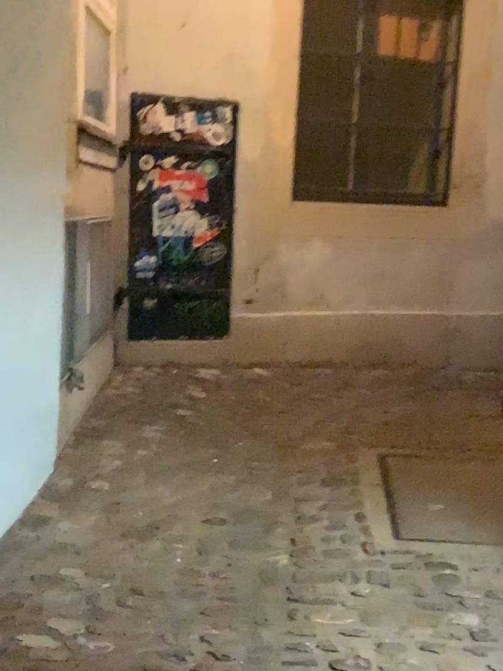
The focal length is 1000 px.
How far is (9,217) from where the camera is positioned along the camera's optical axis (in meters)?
3.03

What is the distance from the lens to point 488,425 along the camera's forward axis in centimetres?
446

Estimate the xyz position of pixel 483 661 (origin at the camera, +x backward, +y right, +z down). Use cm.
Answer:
(-248, 58, 82)

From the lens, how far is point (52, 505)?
334 cm

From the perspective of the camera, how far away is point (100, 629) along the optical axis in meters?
2.57

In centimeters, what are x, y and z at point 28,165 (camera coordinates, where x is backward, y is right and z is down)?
(-317, -70, -53)

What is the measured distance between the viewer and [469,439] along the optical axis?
4.27 meters

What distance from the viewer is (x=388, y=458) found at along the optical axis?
4.00 meters

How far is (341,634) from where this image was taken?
2621mm

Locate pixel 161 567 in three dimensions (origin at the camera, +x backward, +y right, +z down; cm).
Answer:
(-296, -27, 69)

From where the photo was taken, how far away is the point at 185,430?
4.33 metres

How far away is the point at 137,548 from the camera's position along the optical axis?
121 inches
